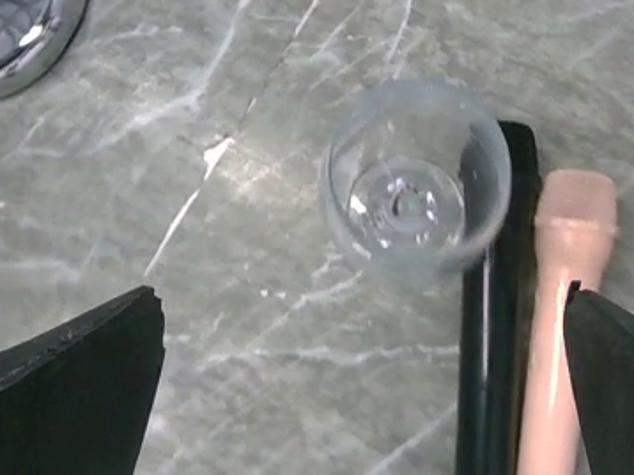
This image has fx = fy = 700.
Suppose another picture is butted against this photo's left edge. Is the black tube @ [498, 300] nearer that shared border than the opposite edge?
No
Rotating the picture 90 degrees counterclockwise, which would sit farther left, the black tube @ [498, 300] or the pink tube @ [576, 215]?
The pink tube
